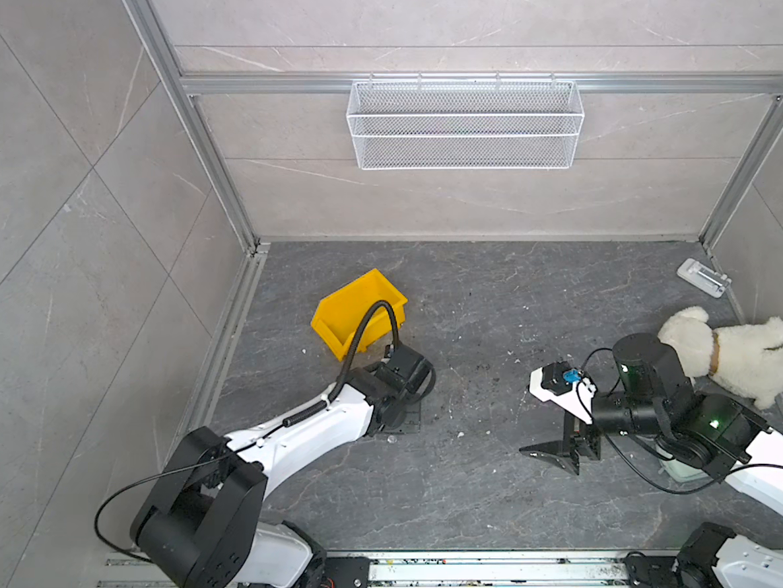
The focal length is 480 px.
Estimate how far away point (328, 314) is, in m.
1.025
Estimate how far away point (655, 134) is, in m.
1.047
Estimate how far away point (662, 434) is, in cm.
54.8
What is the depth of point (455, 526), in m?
0.808
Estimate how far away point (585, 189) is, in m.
1.158
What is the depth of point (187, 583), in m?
0.416
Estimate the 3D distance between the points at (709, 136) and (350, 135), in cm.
76.4
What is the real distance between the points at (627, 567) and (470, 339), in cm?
49.4
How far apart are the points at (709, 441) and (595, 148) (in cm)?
70.9
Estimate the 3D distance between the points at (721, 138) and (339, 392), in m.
0.963
